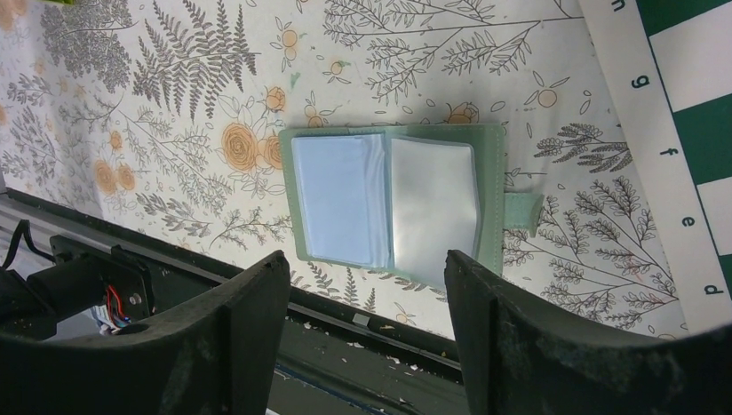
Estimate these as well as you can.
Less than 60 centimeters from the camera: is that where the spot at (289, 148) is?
yes
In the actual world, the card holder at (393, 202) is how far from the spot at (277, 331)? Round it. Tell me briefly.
About 14 centimeters.
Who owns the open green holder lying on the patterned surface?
I can't tell from the photo who owns it.
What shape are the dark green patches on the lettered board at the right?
They look square, though some are cut off by the edge of the photo.
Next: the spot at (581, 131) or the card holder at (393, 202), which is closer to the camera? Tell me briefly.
Going with the spot at (581, 131).
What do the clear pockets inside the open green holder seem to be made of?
They seem to be made of clear, flexible plastic.
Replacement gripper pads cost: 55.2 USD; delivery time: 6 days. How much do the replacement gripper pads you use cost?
The replacement gripper pads cost 55.2 USD.
